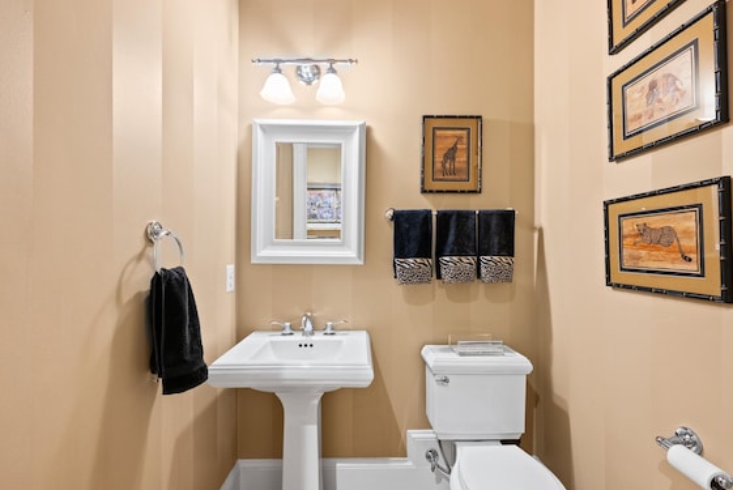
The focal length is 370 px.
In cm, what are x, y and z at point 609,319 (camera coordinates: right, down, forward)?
(89, 27, 136)

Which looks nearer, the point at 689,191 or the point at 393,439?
the point at 689,191

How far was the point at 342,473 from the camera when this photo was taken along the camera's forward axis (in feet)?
6.06

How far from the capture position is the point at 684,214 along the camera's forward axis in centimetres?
104

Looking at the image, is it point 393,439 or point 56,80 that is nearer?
point 56,80

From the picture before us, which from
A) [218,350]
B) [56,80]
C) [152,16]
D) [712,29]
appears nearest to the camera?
[56,80]

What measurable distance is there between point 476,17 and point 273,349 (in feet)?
6.38

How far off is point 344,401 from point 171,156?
1377mm

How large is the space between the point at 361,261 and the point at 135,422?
1115 millimetres

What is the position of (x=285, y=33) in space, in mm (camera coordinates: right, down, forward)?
(-413, -1078, 1897)

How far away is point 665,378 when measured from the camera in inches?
43.7

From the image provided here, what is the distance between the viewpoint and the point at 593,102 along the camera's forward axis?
57.5 inches

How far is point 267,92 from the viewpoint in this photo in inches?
70.0

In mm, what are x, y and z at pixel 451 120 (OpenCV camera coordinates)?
(432, -631, 1893)

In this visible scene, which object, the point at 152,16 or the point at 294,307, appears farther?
the point at 294,307

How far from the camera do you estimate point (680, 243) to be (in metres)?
1.05

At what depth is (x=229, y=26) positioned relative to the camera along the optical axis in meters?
1.77

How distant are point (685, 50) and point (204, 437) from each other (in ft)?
6.85

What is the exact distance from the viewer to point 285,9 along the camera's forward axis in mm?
1894

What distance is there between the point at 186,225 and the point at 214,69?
0.74 metres

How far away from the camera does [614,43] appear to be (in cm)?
133

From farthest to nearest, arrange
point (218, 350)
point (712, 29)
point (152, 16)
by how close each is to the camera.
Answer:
1. point (218, 350)
2. point (152, 16)
3. point (712, 29)

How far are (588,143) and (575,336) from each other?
2.61 ft
